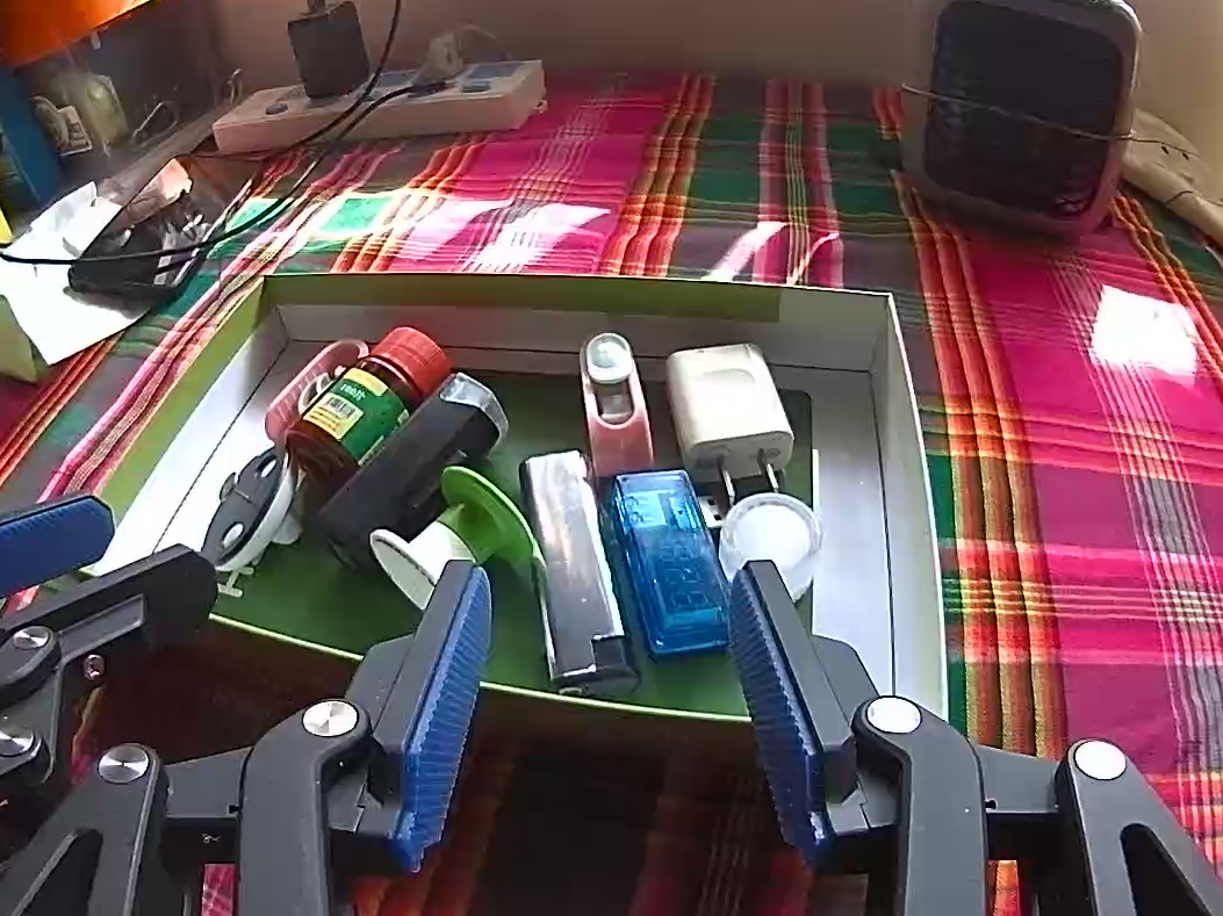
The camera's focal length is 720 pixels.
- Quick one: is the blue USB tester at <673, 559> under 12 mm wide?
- no
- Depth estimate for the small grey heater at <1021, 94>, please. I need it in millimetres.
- 271 mm
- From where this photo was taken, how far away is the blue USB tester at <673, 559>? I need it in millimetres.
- 182 mm
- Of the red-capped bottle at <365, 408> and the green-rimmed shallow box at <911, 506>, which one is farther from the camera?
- the red-capped bottle
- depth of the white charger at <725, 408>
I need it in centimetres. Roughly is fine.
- 21 cm
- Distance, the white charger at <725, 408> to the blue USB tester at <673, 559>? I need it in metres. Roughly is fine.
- 0.05 m
